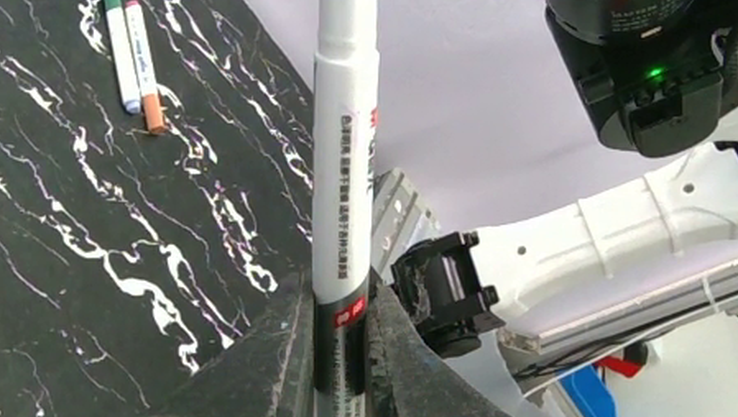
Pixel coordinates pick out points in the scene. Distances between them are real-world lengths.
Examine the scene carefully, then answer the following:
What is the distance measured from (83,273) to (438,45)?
0.471 meters

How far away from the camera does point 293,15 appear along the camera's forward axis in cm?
78.2

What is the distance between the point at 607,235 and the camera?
511mm

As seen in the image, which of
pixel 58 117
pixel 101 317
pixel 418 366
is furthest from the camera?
pixel 58 117

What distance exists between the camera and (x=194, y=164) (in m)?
0.559

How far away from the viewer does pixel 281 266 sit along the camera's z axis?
593 millimetres

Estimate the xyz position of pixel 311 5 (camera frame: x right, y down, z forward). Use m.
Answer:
(-0.064, -0.224, 0.780)

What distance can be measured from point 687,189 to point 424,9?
0.363m

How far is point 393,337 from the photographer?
0.347ft

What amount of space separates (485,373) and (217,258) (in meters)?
0.402

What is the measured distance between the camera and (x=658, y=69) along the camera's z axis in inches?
10.51

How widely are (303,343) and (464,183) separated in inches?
29.41

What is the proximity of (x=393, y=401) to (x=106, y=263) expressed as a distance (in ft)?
1.315

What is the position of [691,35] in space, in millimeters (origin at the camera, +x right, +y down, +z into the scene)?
(117, -63, 261)

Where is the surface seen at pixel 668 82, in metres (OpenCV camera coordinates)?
(0.111, -0.047, 0.266)

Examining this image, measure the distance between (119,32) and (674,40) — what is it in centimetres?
42.3

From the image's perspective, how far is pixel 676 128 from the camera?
279mm

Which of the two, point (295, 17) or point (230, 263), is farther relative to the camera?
point (295, 17)

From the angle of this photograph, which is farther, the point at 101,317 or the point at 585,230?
the point at 585,230

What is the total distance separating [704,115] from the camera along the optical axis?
10.86 inches

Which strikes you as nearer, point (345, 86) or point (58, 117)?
point (345, 86)

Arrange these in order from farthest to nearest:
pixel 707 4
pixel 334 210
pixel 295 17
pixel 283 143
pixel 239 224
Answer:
pixel 295 17, pixel 283 143, pixel 239 224, pixel 707 4, pixel 334 210

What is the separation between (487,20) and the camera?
73.9 cm
